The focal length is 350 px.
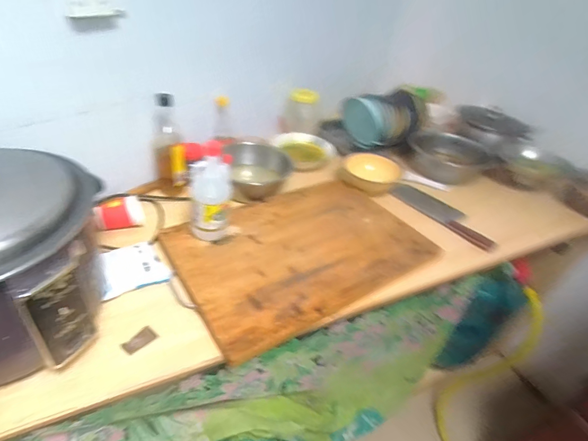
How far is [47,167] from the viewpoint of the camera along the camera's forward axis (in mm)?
492

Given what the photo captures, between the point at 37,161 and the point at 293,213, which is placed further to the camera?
the point at 293,213

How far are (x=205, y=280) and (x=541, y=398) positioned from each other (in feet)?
5.338

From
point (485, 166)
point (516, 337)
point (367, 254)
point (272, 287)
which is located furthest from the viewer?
point (516, 337)

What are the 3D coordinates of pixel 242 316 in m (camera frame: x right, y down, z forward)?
(-0.095, 0.174, 0.621)

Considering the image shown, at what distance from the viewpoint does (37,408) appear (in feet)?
1.603

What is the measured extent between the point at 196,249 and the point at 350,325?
0.381 metres

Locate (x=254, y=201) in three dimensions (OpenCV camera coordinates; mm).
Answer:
(-107, -50, 912)

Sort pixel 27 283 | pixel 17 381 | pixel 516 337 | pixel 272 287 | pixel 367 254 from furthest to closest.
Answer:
pixel 516 337, pixel 367 254, pixel 272 287, pixel 17 381, pixel 27 283

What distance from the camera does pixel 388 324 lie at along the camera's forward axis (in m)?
0.860

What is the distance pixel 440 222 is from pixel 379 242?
233mm

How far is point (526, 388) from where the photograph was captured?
158.9 cm

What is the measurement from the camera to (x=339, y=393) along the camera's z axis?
3.178 ft

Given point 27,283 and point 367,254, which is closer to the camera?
point 27,283

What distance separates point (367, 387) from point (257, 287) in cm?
54.3

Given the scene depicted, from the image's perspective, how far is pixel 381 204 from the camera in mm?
965

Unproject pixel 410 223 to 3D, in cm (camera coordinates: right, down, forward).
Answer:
(29.6, 0.8, 92.0)

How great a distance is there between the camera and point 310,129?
1.275 meters

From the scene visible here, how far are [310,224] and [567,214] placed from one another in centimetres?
82.6

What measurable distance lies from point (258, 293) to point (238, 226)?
8.08 inches

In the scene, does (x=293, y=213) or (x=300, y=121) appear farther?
(x=300, y=121)

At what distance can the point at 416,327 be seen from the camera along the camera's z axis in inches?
37.44

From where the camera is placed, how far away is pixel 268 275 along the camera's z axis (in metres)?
0.707
